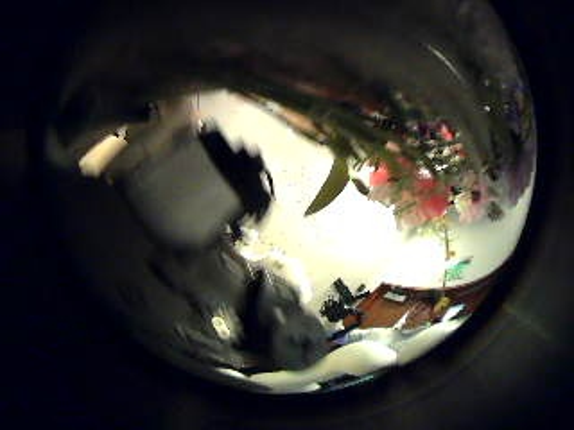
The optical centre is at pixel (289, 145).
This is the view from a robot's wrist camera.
Q1. For this image, determine the depth of pixel (207, 106). In feet, please.
A1. roughly 5.8 feet

Q2. Pixel (275, 172) is how far from pixel (345, 201)? In feet, please.
A2. roughly 2.9 feet

Q3. How far is pixel (320, 176) from me, looking through this camera? In feet, please.
A3. roughly 5.1 feet

Q4. Which one's nearer, pixel (275, 172) or pixel (235, 119)?
A4. pixel (275, 172)

Q5. I need the depth offset of pixel (226, 101) relative to pixel (345, 201), please. In feet, please.
A5. roughly 1.4 feet

Q6. Find out if pixel (348, 257) is farther than 7 feet from the camera
Write 1 for yes and 0 for no.
A6. 0

Q7. Taking depth into account, what's the distance between pixel (207, 106) and pixel (226, 101)? In feet, please.
A7. roughly 1.0 feet

